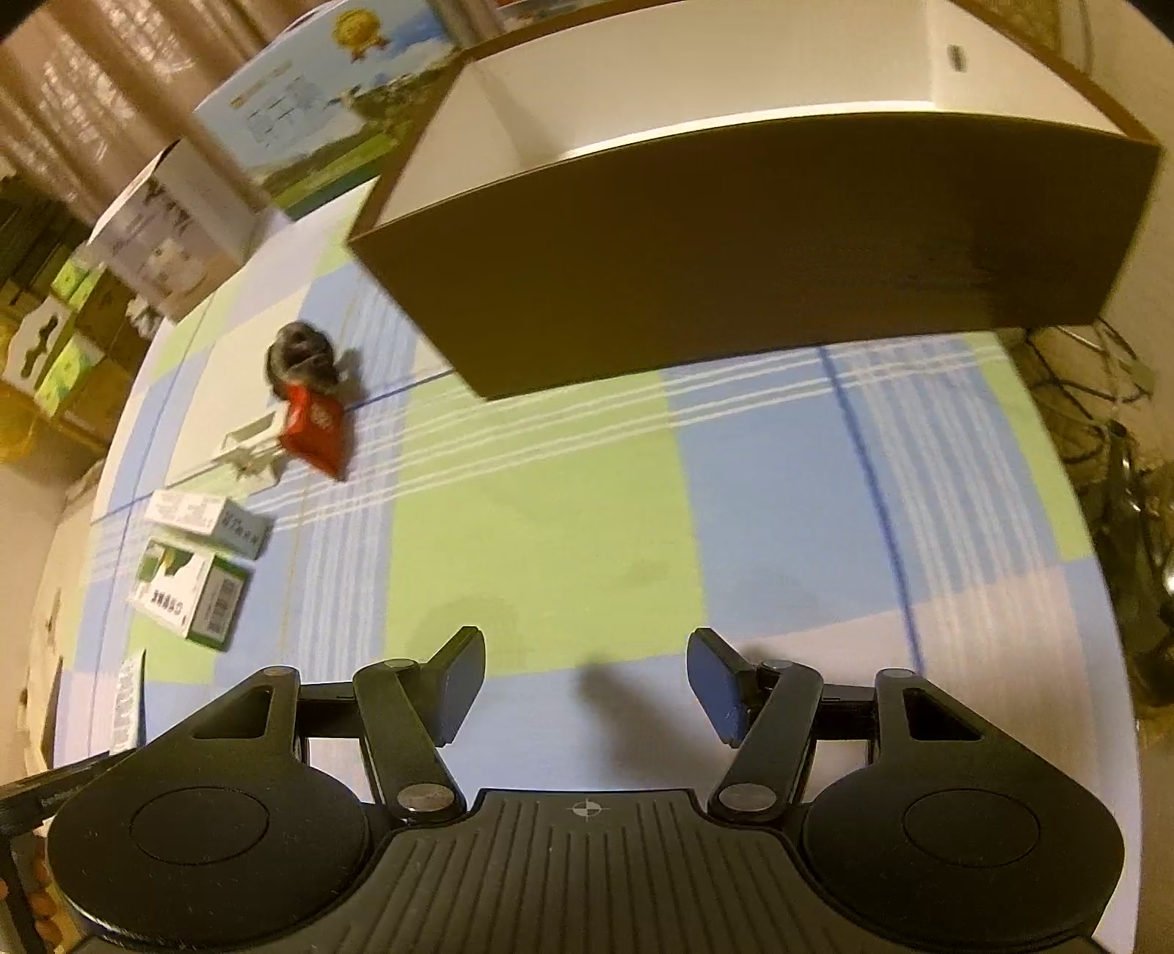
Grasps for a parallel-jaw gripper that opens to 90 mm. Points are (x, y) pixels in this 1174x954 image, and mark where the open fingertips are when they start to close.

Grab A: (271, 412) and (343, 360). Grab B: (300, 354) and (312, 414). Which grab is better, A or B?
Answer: A

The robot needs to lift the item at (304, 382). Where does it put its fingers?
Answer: [[272, 415], [342, 368]]

